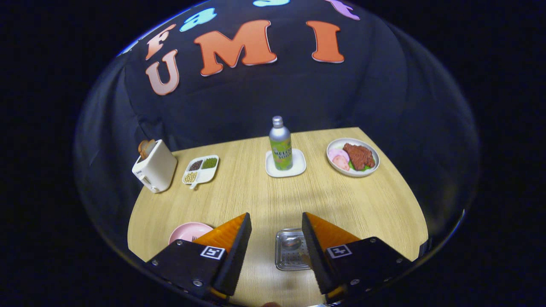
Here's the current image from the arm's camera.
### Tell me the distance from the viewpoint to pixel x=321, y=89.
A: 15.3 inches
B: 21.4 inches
B

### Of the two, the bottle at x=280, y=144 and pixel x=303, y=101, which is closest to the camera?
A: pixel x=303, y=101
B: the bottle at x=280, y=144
B

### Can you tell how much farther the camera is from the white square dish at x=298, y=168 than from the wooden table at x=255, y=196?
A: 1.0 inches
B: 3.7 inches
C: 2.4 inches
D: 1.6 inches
C

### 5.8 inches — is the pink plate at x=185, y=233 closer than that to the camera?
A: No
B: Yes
A

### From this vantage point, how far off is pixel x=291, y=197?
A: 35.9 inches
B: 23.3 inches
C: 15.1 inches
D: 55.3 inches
C

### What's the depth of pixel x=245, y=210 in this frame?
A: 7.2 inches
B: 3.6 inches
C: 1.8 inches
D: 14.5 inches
D

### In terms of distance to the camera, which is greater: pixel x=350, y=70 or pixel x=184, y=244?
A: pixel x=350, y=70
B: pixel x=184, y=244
A

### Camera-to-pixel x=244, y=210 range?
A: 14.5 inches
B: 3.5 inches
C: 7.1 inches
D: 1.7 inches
A

